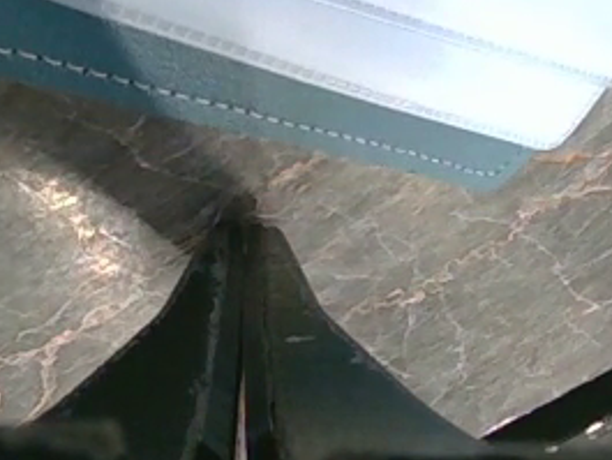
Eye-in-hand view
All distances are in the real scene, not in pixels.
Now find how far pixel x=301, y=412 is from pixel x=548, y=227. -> approx. 11.9 cm
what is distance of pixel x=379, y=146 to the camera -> approx. 13.9 cm
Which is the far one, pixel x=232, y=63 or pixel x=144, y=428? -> pixel x=232, y=63
